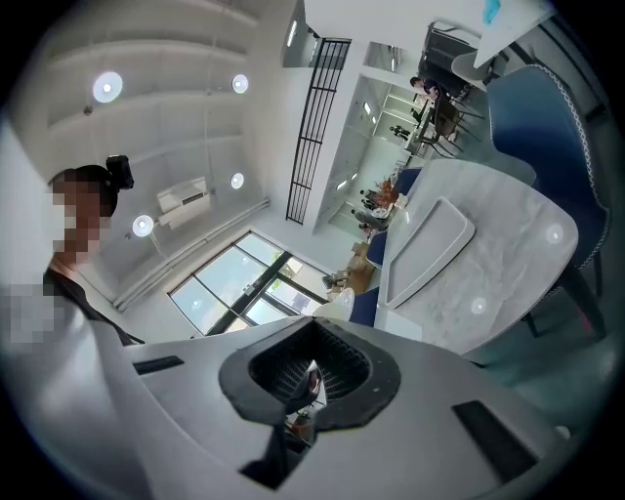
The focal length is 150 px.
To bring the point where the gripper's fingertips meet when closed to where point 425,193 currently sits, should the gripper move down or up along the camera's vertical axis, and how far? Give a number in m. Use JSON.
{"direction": "up", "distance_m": 0.330}

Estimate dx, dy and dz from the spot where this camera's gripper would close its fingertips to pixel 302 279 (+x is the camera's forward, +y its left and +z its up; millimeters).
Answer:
(4324, 357, -997)

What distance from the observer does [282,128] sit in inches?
146.47

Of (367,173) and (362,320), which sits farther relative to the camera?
(367,173)

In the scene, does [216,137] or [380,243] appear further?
[216,137]

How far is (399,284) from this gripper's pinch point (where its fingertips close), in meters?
0.528

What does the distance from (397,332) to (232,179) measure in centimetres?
498.3

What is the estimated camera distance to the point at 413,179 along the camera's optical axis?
105.1cm

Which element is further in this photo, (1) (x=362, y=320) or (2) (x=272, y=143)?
(2) (x=272, y=143)

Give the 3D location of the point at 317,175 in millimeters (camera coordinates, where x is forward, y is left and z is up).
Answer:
(4267, -113, 2146)

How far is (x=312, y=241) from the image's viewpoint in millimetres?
5291

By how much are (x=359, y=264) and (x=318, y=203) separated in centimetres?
239.0

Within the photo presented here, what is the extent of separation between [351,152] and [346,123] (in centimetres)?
157.9

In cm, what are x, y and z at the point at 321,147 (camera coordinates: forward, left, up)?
(371.7, -21.3, 274.2)

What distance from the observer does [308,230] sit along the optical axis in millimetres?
5598

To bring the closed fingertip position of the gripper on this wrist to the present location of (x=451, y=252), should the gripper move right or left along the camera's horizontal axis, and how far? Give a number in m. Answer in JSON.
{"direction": "right", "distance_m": 0.346}

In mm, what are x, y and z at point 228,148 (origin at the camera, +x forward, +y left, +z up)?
(3777, 2707, 3036)

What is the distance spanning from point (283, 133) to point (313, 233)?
3.564 meters

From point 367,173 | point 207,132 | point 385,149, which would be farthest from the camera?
point 367,173

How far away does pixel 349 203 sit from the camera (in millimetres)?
7544

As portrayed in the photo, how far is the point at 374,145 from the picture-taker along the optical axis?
18.793ft

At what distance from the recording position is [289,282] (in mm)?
4242

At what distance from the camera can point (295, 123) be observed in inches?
139.01

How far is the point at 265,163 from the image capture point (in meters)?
4.642

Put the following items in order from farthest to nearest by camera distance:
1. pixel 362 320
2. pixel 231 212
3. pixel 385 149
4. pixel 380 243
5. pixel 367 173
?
pixel 367 173
pixel 385 149
pixel 231 212
pixel 380 243
pixel 362 320

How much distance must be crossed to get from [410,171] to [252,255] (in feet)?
14.949

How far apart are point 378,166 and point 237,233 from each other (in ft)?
22.144
